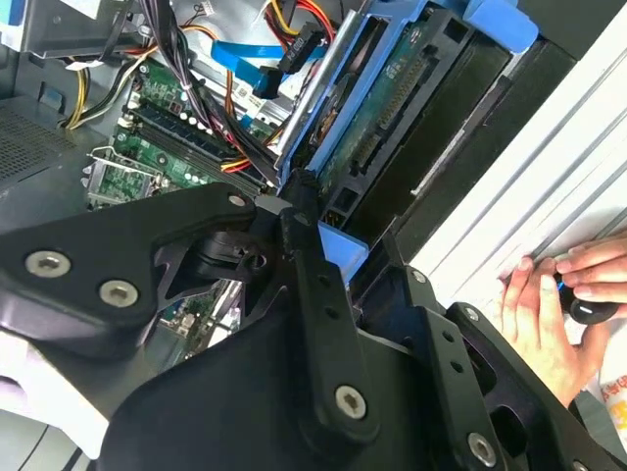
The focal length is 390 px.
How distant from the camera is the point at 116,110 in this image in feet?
1.233

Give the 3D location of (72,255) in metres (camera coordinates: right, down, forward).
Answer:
(-0.041, 0.004, 0.067)

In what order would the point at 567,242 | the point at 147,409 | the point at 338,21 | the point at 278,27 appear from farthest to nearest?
the point at 567,242
the point at 338,21
the point at 278,27
the point at 147,409

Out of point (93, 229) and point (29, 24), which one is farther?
point (29, 24)

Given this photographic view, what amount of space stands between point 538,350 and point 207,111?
15.78 inches

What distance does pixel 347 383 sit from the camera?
6.5cm

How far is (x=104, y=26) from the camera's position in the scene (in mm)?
265

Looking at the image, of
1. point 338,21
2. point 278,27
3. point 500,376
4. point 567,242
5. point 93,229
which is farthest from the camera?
point 567,242

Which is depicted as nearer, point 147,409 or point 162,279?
point 147,409

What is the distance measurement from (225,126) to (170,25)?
0.255ft

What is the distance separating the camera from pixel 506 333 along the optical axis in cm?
42.9

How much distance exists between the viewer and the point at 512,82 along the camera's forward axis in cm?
18.7

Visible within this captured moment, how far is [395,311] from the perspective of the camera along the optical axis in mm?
113

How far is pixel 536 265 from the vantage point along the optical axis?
42.6 cm

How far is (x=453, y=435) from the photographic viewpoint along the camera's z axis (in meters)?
0.066

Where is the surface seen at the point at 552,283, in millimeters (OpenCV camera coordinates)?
(247, 51, 396)

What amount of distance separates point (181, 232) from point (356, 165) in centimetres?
5.8

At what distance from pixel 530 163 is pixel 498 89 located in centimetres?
21.9

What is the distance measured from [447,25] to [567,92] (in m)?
0.321

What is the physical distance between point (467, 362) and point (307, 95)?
17.7cm

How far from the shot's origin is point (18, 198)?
293mm

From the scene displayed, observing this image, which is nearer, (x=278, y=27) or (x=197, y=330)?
(x=278, y=27)

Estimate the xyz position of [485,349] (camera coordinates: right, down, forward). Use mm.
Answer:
(48, 32, 106)
